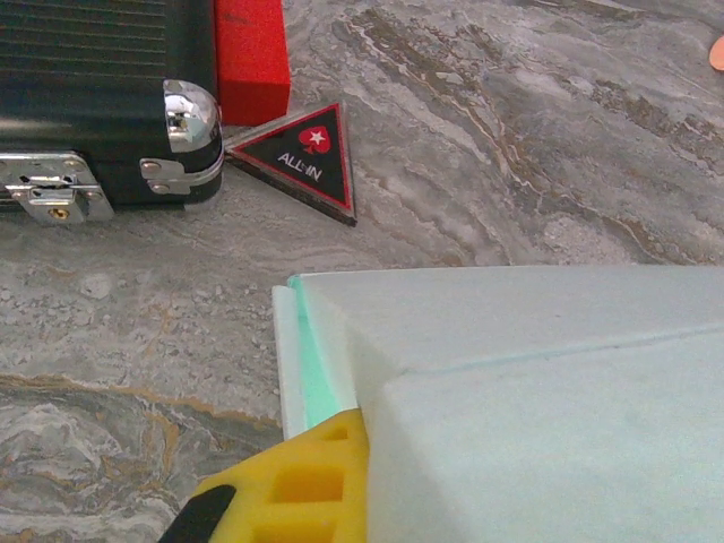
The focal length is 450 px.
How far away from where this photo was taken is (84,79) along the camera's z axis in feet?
0.411

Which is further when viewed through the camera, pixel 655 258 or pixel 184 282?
pixel 655 258

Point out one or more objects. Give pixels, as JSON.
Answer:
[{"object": "box wall", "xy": [532, 386]}]

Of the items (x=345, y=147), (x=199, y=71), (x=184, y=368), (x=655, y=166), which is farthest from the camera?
(x=655, y=166)

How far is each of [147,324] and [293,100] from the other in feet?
0.417

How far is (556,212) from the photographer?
23.9 cm

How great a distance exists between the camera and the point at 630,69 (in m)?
0.300

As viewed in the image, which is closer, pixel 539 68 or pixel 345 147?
pixel 345 147

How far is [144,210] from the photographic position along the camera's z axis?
183mm

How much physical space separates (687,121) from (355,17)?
0.230 meters

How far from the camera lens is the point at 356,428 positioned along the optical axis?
8.0 centimetres

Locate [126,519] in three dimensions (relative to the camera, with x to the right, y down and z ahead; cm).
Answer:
(-8.0, 8.2, 14.6)

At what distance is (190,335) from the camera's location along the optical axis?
0.171 m

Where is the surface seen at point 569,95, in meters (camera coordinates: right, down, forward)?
(0.126, -0.110, 0.275)

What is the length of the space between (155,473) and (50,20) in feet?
0.480

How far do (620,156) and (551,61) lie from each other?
0.247 feet

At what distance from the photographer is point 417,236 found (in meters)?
0.212

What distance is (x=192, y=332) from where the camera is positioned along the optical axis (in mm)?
171
